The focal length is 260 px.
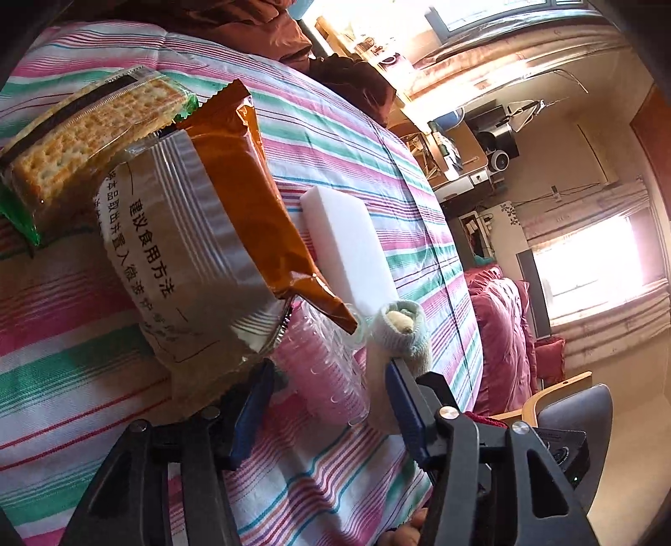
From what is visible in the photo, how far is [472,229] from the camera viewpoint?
2.22 m

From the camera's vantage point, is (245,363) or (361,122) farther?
(361,122)

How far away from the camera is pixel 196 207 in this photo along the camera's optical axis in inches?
2.43

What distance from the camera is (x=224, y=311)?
6.6cm

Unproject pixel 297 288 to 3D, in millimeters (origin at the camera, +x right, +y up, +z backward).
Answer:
(-9, 1, -71)

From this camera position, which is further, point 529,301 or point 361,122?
point 529,301

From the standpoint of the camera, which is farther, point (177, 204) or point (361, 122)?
point (361, 122)

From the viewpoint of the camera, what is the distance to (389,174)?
1.123 ft

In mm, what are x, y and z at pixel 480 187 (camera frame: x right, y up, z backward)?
(1464, 1033, -2048)

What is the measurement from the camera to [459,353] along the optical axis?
340 millimetres

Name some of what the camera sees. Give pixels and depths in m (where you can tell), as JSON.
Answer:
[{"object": "foam block", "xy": [348, 248], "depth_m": 0.170}, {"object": "bedspread", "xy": [336, 139], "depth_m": 0.254}, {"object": "clear cup", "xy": [323, 370]}]

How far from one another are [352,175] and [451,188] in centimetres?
198.3

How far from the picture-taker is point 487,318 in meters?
0.76

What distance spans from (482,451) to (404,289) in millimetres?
204

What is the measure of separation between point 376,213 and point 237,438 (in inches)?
9.80

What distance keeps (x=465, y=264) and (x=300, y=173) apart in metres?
2.45

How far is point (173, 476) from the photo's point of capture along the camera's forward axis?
6.9 cm

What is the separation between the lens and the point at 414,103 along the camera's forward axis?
44.13 inches
